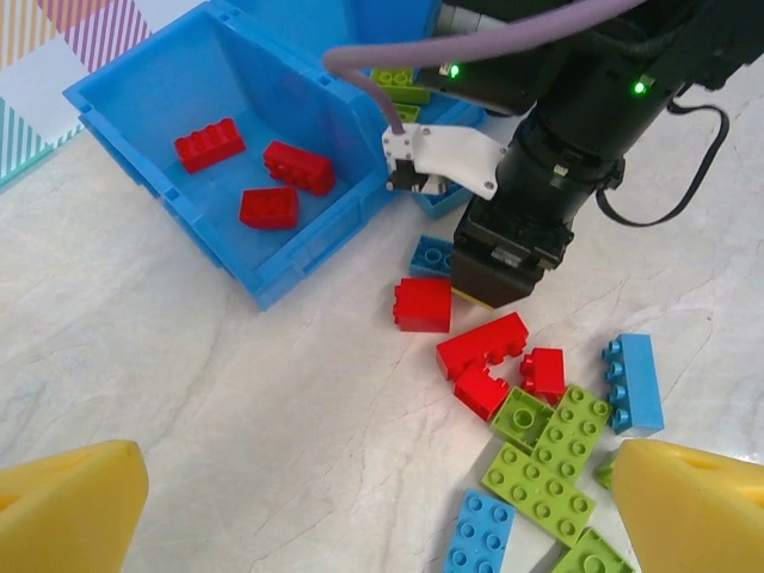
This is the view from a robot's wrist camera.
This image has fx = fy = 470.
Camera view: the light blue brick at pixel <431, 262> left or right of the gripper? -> Right
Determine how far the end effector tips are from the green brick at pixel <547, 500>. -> 24.3 centimetres
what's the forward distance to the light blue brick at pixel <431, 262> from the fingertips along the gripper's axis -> 28.0 centimetres
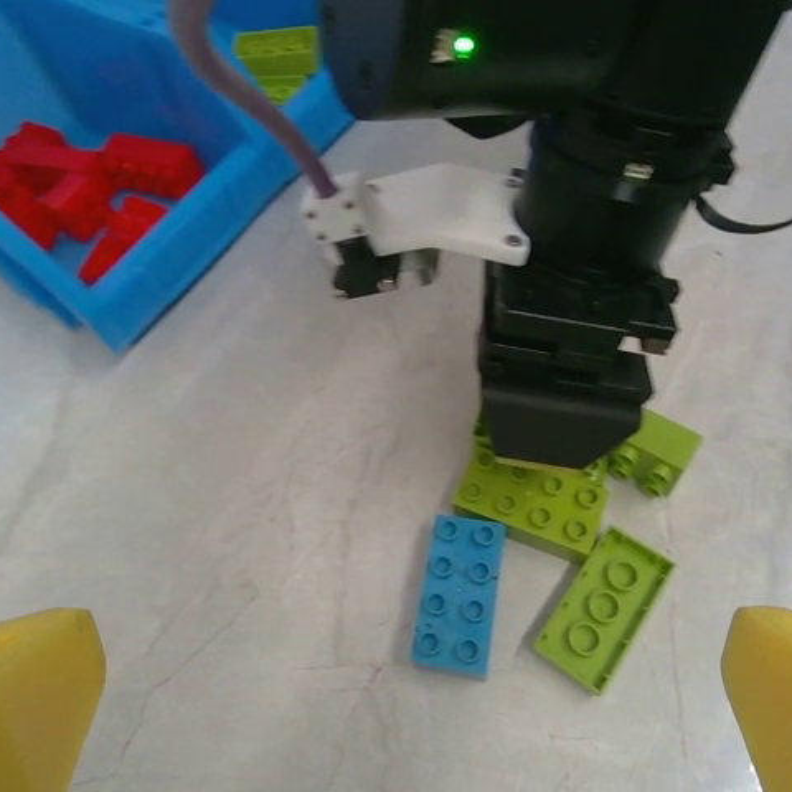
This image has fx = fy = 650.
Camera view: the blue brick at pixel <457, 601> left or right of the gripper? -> Right
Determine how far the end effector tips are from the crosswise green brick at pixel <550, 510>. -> 19.9 centimetres
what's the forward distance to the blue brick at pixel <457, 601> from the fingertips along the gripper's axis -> 13.8 centimetres
